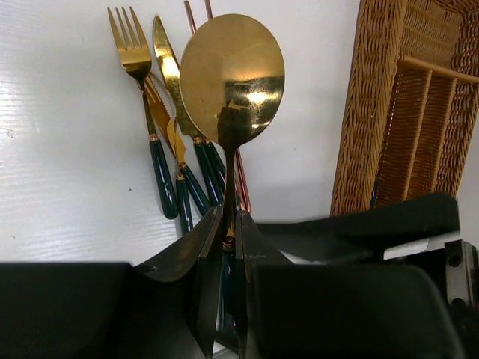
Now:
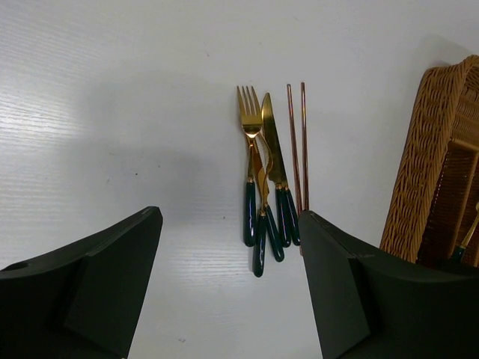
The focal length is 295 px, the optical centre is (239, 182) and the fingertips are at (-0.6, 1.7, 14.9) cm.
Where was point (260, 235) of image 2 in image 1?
[181, 203]
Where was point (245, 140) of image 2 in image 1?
[133, 84]
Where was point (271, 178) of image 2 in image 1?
[184, 131]
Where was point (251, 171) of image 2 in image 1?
[152, 126]
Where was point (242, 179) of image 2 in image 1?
[144, 138]
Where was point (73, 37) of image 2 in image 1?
out of view
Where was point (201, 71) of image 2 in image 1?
out of view
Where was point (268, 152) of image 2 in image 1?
[172, 98]
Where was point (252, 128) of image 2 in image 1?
[138, 67]
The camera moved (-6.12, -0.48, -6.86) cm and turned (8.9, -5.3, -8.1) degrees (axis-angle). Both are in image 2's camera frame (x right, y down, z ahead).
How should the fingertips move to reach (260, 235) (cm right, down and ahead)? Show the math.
Same point in image 1: (181, 203)
Lens distortion: small
Corrected for the turn = (181, 203) rotated by (-8.9, 5.3, 8.1) degrees = (202, 243)
Shift in x = 202 − 260 = -58 px
Pixels from centre = 202 − 239 = -37 px
Depth = (focal length × move right − pixels from centre × move ahead) ÷ shift = (295 × (-6.12) − (-37) × (-6.86)) ÷ (-58) = (-1805.4 − 253.82) ÷ (-58) = -2059.22 ÷ (-58) = 35.5 cm
Right of the camera = (x − centre x) × depth ÷ focal length = (260 − 239) × 35.5 ÷ 295 = 2.5 cm
Down from the camera = (y − centre y) × depth ÷ focal length = (235 − 182) × 35.5 ÷ 295 = 6.4 cm
From the fingertips = (right, down, depth) − fingertips = (2.5, 6.4, 35.5) − (-0.6, 1.7, 14.9) = (3.1, 4.7, 20.6) cm
Between the fingers? no
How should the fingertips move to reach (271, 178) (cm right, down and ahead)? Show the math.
Same point in image 1: (184, 131)
Lens distortion: small
Corrected for the turn = (184, 131) rotated by (-8.9, 5.3, 8.1) degrees = (217, 172)
Shift in x = 217 − 271 = -54 px
Pixels from centre = 217 − 239 = -22 px
Depth = (focal length × move right − pixels from centre × move ahead) ÷ shift = (295 × (-6.12) − (-22) × (-6.86)) ÷ (-54) = (-1805.4 − 150.92) ÷ (-54) = -1956.32 ÷ (-54) = 36.2 cm
Right of the camera = (x − centre x) × depth ÷ focal length = (271 − 239) × 36.2 ÷ 295 = 3.9 cm
Down from the camera = (y − centre y) × depth ÷ focal length = (178 − 182) × 36.2 ÷ 295 = -0.5 cm
From the fingertips = (right, down, depth) − fingertips = (3.9, -0.5, 36.2) − (-0.6, 1.7, 14.9) = (4.5, -2.2, 21.3) cm
Between the fingers? no
